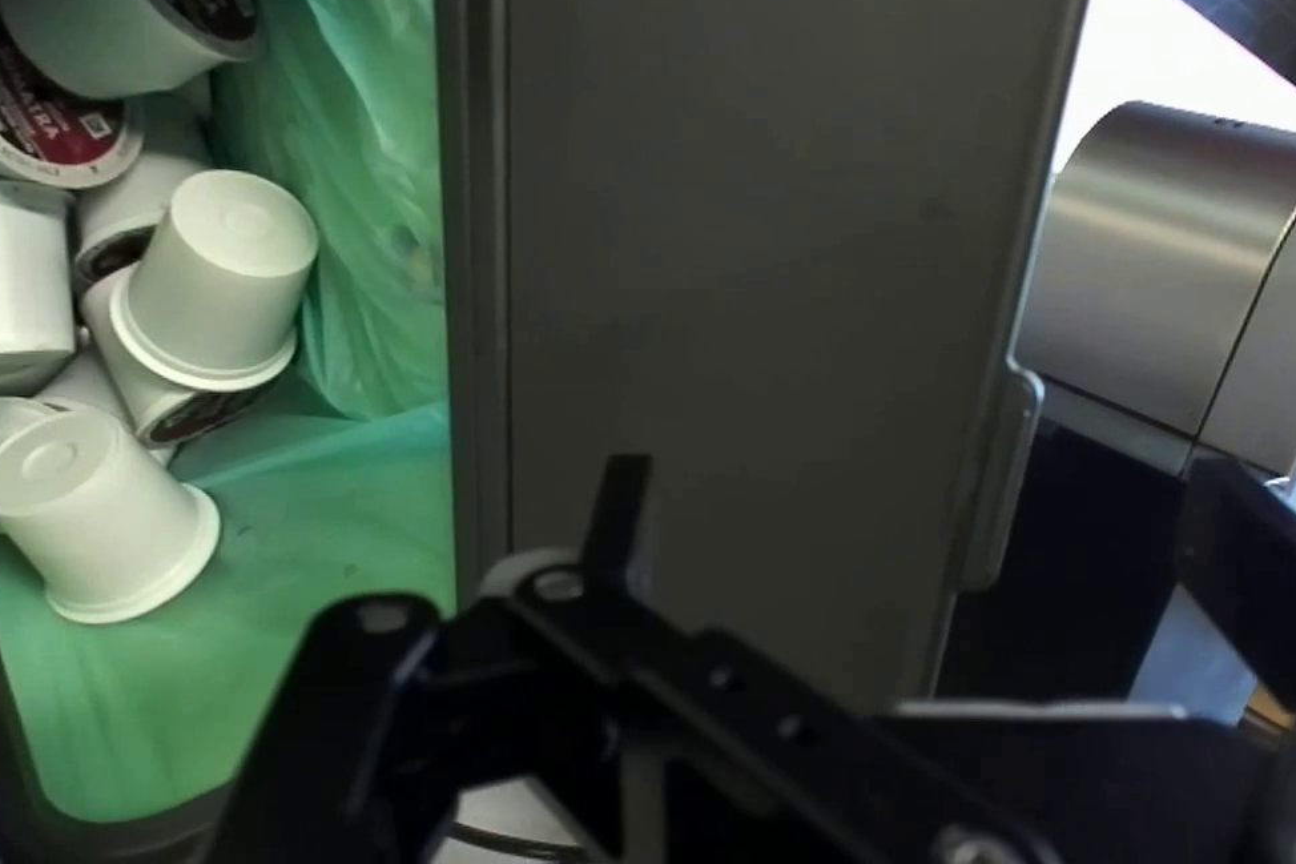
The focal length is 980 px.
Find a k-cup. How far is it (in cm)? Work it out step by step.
Location: (107, 522)
Endpoints: (41, 421), (166, 602)
Span in the image = √((166 - 41)² + (602 - 421)²) = 220 px
Real span ≈ 6.1 cm
Distance from the camera = focal length × real span / span in the image = 980 × 6.1 / 220 = 27.2 cm
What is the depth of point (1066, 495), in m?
0.309
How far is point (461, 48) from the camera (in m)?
0.201
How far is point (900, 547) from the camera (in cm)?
19.4
